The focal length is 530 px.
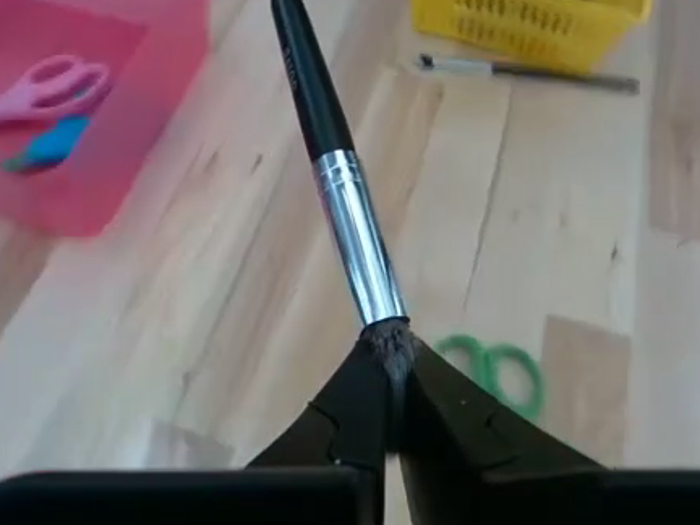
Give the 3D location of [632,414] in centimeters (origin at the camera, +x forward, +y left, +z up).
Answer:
(26.0, -14.1, -7.6)

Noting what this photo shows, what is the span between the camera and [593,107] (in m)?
0.36

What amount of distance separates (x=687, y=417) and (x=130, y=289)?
0.963 ft

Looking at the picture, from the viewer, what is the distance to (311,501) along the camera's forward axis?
34 mm

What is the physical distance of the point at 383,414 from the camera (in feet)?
0.24

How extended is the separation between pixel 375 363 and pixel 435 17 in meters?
0.33

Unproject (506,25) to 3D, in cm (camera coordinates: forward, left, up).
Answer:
(34.6, -10.2, 15.5)

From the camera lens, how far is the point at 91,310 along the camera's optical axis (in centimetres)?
26.9

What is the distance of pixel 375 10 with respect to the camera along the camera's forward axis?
1.284 feet

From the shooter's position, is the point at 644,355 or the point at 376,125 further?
the point at 376,125

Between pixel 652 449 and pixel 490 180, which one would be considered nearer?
pixel 652 449

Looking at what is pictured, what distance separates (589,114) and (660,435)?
0.687 ft

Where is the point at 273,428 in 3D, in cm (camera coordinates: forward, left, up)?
(24.7, 3.7, -7.9)

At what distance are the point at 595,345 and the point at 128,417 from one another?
9.39 inches

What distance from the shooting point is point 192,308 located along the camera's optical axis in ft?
0.90

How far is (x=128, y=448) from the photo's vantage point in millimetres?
239

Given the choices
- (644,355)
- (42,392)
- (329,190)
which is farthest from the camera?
(644,355)

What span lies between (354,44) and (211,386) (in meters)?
0.26

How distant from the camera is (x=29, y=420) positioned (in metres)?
0.24

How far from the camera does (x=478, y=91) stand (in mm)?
358

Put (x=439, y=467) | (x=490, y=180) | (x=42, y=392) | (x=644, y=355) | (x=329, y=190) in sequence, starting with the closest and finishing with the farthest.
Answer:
(x=439, y=467)
(x=329, y=190)
(x=42, y=392)
(x=644, y=355)
(x=490, y=180)

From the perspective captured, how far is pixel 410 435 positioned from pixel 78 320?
23.4 cm

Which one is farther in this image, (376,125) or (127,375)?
(376,125)
